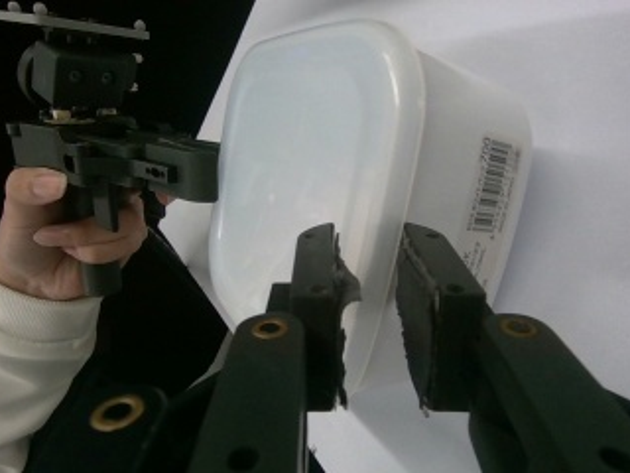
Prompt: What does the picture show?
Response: A translucent white plastic container with a lid sits on a white surface between dark gripper jaws, while a hand at the left holds another dark gripper device.

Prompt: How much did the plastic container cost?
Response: Can't tell from the photo.

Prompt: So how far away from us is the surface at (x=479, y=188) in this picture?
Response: around 13.4 cm

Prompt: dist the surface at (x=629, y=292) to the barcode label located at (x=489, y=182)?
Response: around 5.1 cm

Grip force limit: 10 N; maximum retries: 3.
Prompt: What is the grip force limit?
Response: The grip force limit is 10 N.

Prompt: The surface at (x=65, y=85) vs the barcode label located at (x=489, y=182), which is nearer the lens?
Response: the barcode label located at (x=489, y=182)

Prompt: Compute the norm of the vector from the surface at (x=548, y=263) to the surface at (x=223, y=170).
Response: around 14.5 cm

